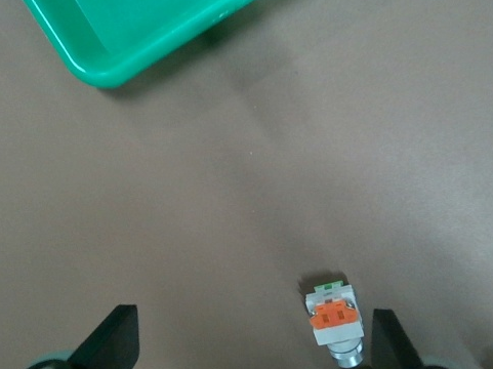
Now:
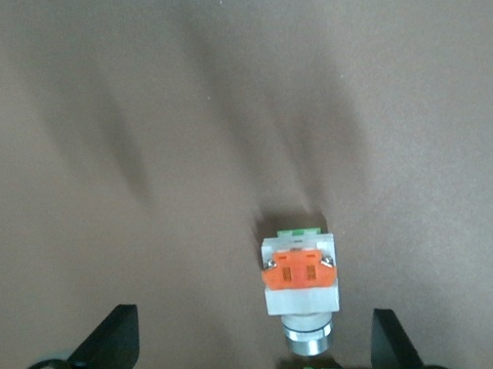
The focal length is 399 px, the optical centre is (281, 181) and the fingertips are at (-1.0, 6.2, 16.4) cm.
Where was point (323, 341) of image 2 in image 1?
[358, 356]
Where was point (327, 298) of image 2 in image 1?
[355, 329]
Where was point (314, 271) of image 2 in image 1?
[342, 313]
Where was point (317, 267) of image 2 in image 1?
[344, 311]
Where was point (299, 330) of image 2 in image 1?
[341, 352]
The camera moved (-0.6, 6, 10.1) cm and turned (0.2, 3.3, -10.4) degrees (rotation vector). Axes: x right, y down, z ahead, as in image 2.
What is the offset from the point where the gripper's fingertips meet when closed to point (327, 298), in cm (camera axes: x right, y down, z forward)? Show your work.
Same point in image 1: (355, 329)
Lens distortion: small
Without the rotation = (355, 329) rotated by (-0.2, -3.3, 10.4) degrees = (304, 338)
Disparity in y = 338 - 298 = 40 px
Pixels from centre = 338 - 181 = 157 px
Depth = (focal length × move down - pixels from centre × move ahead) / disparity = (399 × 6 - 157 × 10.1) / 40 = (2394 - 1585.7) / 40 = 808.3 / 40 = 20.2 cm
Right of the camera = (x - centre x) × depth / focal length = (327 - 281) × 20.2 / 399 = 2.3 cm
Down from the camera = (y - centre y) × depth / focal length = (298 - 181) × 20.2 / 399 = 5.9 cm
From the fingertips = (right, down, depth) - fingertips = (2.3, 5.9, 20.2) - (-1.0, 6.2, 16.4) = (3.3, -0.3, 3.8) cm
Would closing now pinch that exact spot? no
